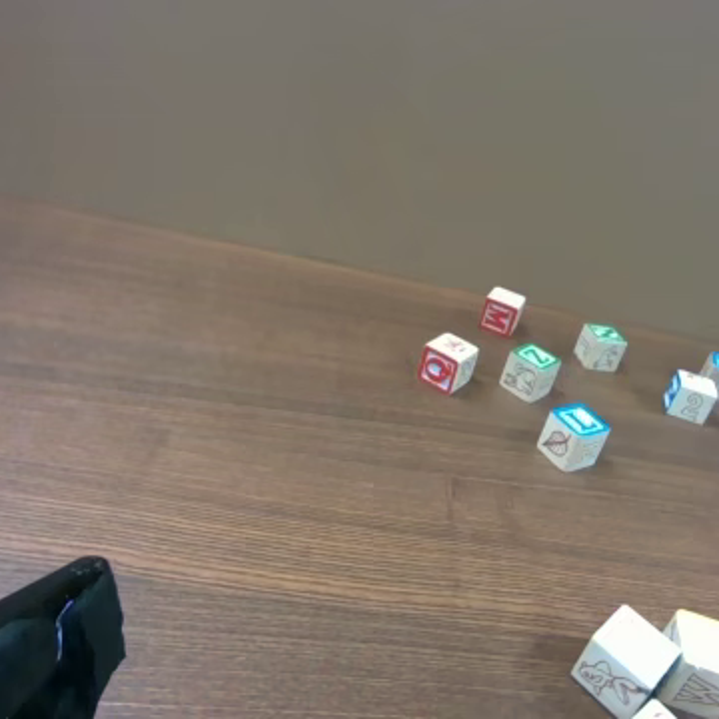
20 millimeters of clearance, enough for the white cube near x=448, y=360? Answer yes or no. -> no
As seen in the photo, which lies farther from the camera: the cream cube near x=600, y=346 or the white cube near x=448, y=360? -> cream cube
